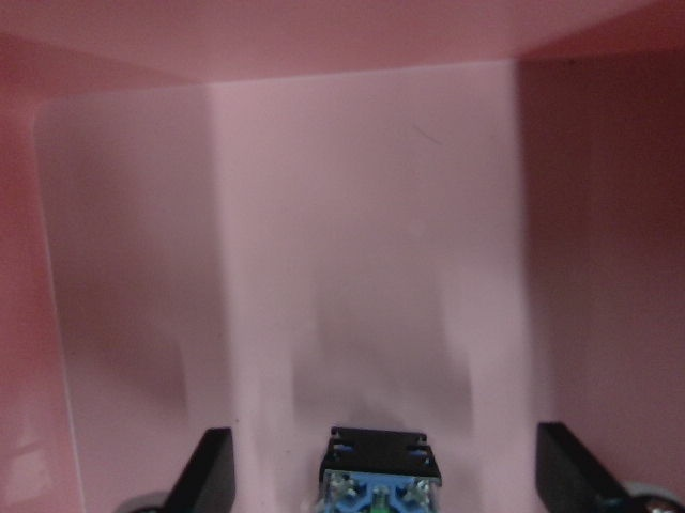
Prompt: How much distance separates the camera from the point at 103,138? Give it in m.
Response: 0.161 m

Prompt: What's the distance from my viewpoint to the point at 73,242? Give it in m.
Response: 0.164 m

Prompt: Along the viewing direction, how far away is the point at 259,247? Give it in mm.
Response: 162 mm

